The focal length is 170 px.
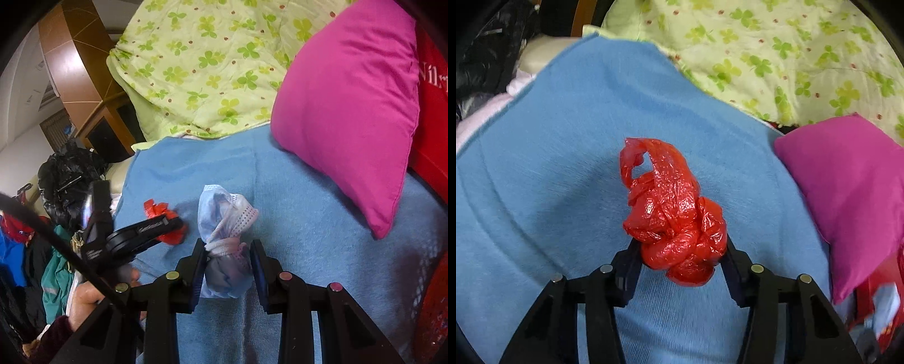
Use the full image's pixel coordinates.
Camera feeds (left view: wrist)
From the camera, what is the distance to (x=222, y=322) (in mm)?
158

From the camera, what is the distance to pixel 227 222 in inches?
4.18

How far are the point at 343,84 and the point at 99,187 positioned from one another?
310 millimetres

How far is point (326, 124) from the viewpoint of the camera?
0.570 ft

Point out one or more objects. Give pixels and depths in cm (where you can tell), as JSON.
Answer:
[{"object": "quilted light-green cover", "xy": [201, 61], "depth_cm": 62.8}, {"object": "crumpled pale-blue face mask", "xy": [224, 224], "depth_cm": 10.5}, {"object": "black plastic sack", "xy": [67, 178]}, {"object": "red bag", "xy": [432, 111]}, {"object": "smooth magenta pillow", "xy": [350, 111], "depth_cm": 13.7}]

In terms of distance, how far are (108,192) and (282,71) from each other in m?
0.759

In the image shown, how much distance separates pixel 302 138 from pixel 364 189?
124mm

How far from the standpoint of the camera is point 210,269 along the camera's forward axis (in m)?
0.100

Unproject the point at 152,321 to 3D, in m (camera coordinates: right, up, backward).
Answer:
(-0.027, -0.046, -0.046)

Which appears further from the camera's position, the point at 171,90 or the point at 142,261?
the point at 171,90

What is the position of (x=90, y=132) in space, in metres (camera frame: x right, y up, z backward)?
(-0.866, 0.417, -0.779)

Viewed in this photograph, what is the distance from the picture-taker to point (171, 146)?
563mm

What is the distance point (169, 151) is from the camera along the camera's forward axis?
1.817 feet

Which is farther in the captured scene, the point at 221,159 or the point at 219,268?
the point at 221,159

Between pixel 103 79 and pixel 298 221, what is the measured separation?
1.165 m

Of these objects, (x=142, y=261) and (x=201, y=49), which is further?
(x=201, y=49)

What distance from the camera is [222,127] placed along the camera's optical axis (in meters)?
0.663

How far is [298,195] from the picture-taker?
0.245 m
